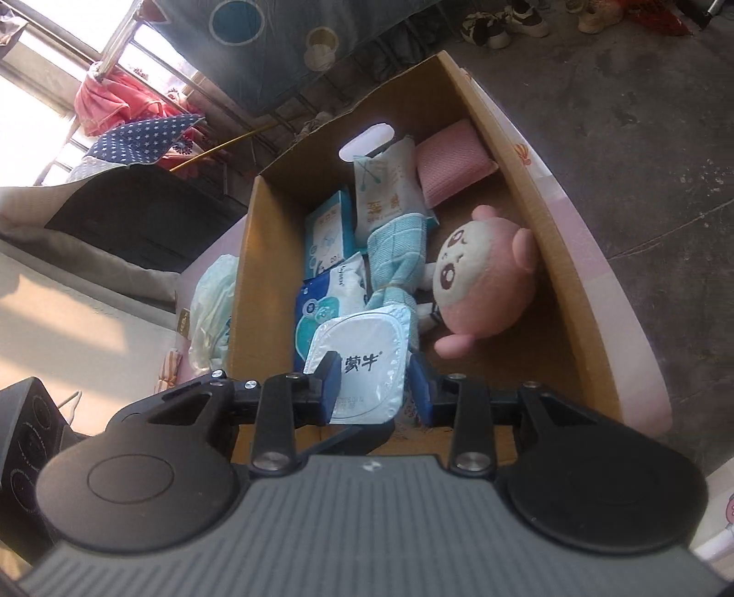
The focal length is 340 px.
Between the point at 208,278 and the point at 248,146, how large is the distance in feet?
4.56

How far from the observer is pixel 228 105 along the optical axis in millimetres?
1389

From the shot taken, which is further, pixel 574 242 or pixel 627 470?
pixel 574 242

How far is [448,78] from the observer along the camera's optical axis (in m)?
0.33

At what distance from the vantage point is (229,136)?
1.57 metres

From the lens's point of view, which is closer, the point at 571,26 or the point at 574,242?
the point at 574,242

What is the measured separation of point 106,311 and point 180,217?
428 mm

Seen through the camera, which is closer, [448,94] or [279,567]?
[279,567]

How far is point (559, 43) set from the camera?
89.2 cm

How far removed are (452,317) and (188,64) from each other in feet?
5.21

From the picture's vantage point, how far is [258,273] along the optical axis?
1.211ft

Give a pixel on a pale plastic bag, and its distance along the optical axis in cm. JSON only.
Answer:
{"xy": [210, 303], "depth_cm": 41.1}

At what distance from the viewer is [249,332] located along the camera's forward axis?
0.33 metres

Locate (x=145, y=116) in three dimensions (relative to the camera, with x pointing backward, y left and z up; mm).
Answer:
(-1218, 1074, 775)

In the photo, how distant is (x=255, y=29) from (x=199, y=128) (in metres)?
0.65

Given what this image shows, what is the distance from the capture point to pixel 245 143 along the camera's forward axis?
5.119 feet

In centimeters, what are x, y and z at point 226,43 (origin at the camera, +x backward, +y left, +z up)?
(-104.9, 59.3, 96.0)

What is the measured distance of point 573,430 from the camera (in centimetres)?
6.2
